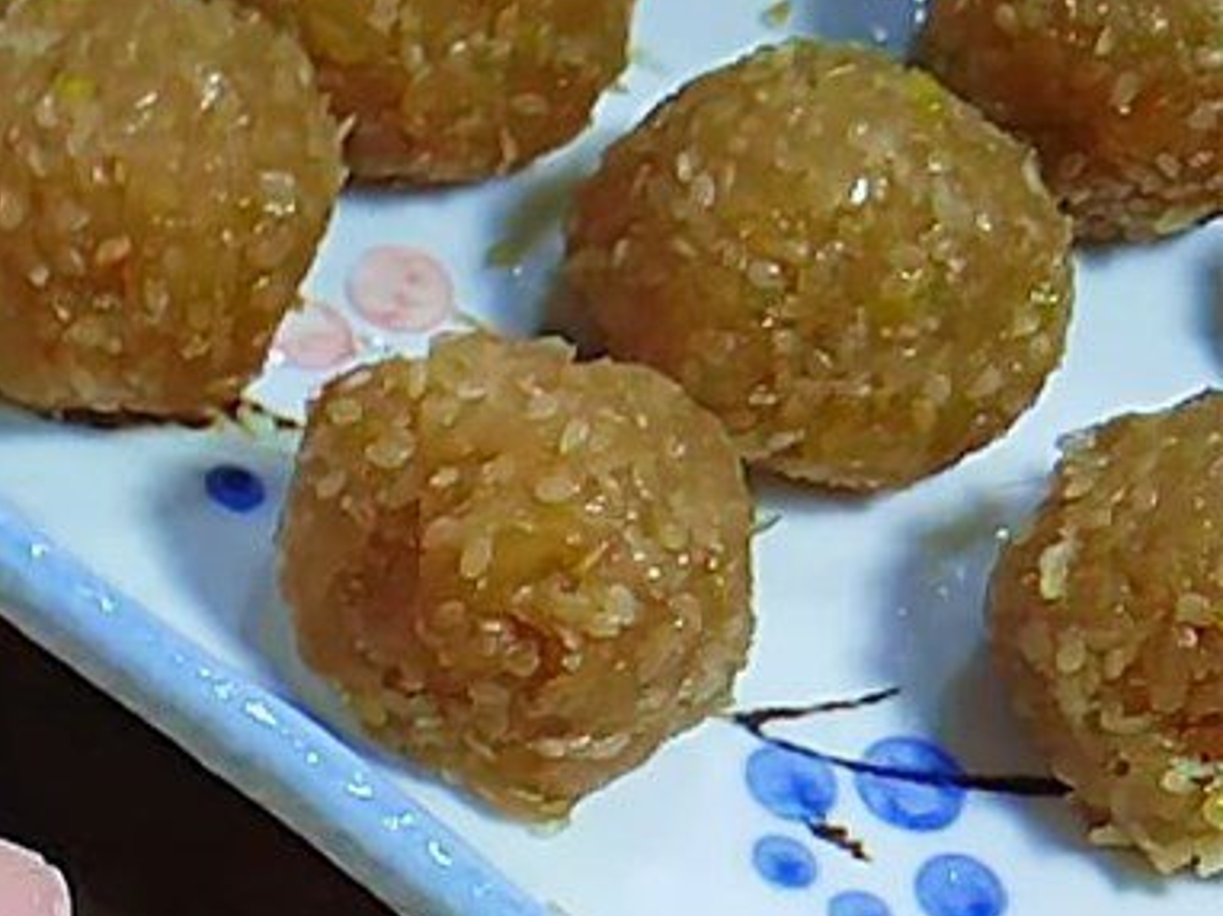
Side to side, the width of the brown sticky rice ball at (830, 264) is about 3 cm.
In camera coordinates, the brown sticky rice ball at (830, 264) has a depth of 34 cm.
